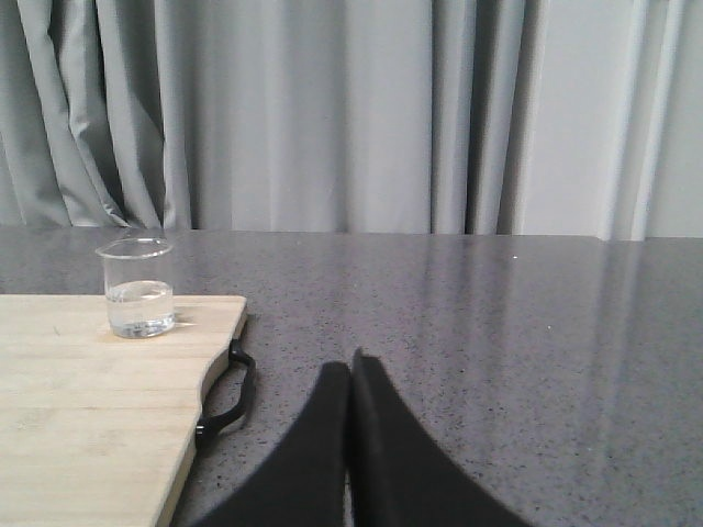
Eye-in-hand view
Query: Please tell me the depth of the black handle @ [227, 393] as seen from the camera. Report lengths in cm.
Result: Approx. 34 cm.
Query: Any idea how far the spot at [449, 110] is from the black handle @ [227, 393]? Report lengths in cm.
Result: Approx. 53 cm.
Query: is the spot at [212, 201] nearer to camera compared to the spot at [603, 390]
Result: No.
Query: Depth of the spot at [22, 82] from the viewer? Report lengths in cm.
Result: Approx. 72 cm.
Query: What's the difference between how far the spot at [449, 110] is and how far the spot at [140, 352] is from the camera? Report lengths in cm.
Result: Approx. 38 cm.
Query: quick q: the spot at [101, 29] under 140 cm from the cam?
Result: Yes.
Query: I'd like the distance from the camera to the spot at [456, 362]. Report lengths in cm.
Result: Approx. 39 cm.
